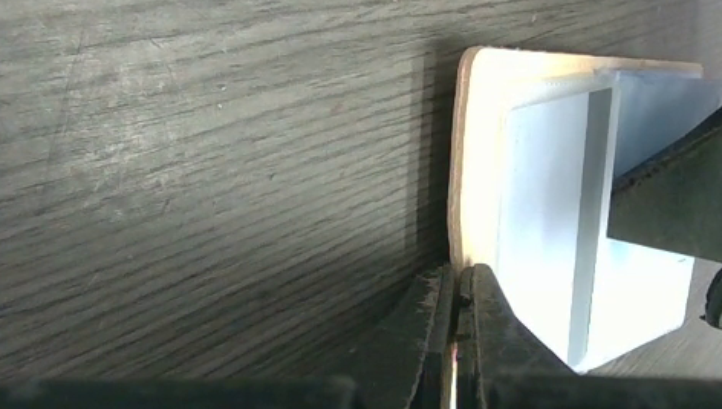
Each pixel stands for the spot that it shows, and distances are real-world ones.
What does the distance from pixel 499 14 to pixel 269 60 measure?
5.5cm

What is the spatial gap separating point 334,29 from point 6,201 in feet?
0.164

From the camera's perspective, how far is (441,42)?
120 mm

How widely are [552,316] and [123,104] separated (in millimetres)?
116

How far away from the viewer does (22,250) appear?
0.262 ft

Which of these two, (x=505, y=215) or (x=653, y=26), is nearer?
(x=505, y=215)

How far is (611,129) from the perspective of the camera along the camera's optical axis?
0.162 m

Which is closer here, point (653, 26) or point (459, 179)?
point (459, 179)

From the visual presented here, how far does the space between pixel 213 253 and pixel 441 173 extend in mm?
48

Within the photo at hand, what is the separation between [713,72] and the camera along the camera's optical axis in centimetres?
22.3

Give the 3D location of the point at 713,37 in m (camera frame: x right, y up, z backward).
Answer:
(0.124, 0.059, -0.216)

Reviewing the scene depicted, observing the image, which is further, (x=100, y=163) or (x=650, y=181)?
(x=650, y=181)

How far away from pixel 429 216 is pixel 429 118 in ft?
0.063

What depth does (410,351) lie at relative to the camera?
92mm

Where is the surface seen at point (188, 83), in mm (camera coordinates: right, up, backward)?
(-22, 16, -89)

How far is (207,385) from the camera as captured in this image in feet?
0.120

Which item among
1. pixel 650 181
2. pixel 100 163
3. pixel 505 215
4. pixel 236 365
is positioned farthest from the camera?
pixel 650 181

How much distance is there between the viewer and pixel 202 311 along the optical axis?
0.098 m

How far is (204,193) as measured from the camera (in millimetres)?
94

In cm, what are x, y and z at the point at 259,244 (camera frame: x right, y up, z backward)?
(-1.5, -0.6, -10.2)

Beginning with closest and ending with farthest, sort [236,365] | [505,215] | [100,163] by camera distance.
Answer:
1. [100,163]
2. [236,365]
3. [505,215]

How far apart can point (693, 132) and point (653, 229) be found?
3.0cm

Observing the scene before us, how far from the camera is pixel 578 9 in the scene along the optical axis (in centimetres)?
14.8
